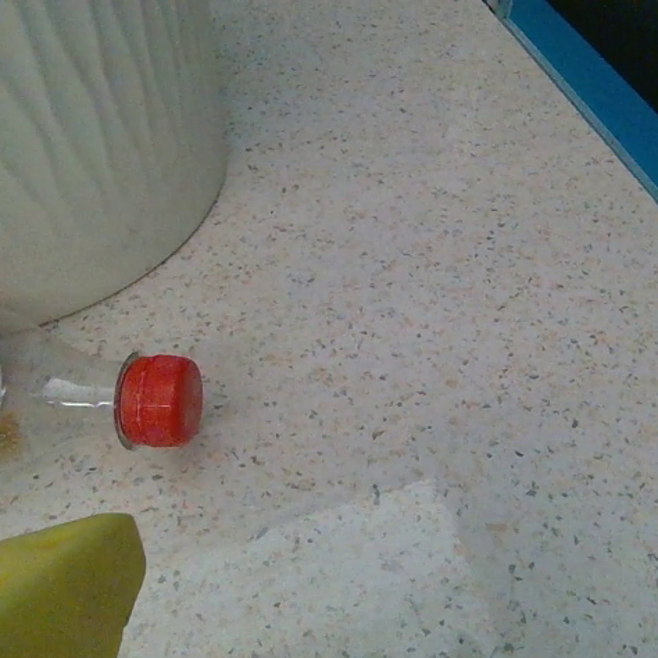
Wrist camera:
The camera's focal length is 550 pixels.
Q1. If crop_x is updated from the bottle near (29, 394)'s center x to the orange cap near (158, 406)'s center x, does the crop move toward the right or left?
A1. Right.

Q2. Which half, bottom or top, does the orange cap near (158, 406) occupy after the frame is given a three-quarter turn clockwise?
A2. Bottom.

